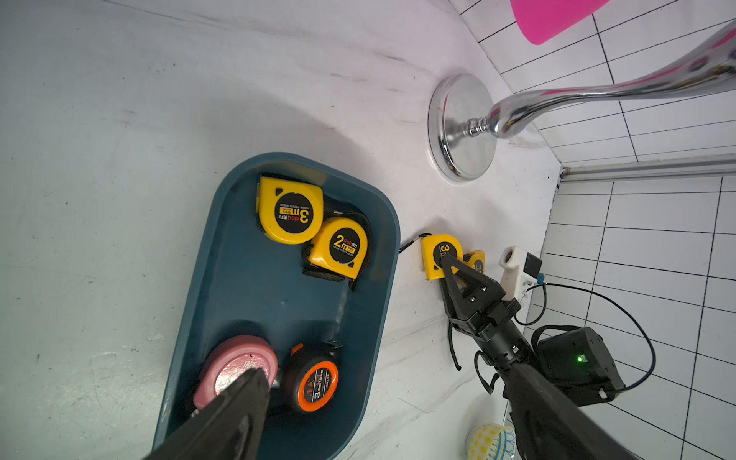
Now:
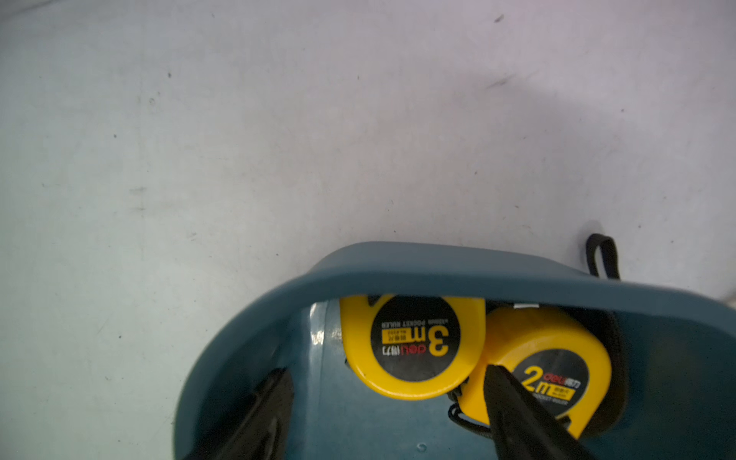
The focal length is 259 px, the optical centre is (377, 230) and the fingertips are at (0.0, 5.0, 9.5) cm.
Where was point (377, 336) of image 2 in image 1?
[277, 209]
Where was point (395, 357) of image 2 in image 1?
[284, 220]
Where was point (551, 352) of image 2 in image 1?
[347, 229]
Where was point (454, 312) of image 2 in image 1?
[311, 205]
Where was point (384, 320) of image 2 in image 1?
[281, 203]
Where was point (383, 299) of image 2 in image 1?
[282, 193]
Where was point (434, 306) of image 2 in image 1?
[304, 201]
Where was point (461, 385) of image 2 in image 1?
[311, 241]
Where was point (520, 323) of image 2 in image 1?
[335, 218]
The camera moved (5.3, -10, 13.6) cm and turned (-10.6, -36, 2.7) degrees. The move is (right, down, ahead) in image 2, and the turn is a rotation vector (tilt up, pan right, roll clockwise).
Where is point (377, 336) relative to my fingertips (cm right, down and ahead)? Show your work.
In image 1: (277, 209)
Lens distortion: small
Corrected for the turn = (277, 209) rotated by (10.6, 36, -2.7) degrees = (444, 160)
Parallax in y = 160 - 336 = -176 px
Pixels from centre = 160 - 230 = -70 px
Depth = (focal length * move down - pixels from centre * move ahead) / parallax = (259 * (-10) - (-70) * 13.6) / (-176) = (-2590 - (-952)) / (-176) = -1638 / (-176) = 9.3 cm
Right of the camera ≈ 0.0 cm
Down from the camera ≈ 3.6 cm
From the fingertips = (right, down, depth) - fingertips = (0.0, 3.6, 9.3) - (0.0, 5.0, 9.5) = (0.0, -1.4, -0.2) cm
Between the fingers? maybe
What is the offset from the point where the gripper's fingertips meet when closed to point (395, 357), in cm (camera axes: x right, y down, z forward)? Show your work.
In image 1: (284, 220)
Lens distortion: small
Corrected for the turn = (284, 220) rotated by (10.6, 36, -2.7) degrees = (451, 171)
Parallax in y = 171 - 357 = -186 px
Pixels from centre = 171 - 230 = -59 px
Depth = (focal length * move down - pixels from centre * move ahead) / parallax = (259 * (-10) - (-59) * 13.6) / (-186) = (-2590 - (-802.4)) / (-186) = -1787.6 / (-186) = 9.6 cm
Right of the camera ≈ 0.6 cm
Down from the camera ≈ 4.4 cm
From the fingertips = (right, down, depth) - fingertips = (0.6, 4.4, 9.6) - (0.0, 5.0, 9.5) = (0.6, -0.6, 0.1) cm
Between the fingers? yes
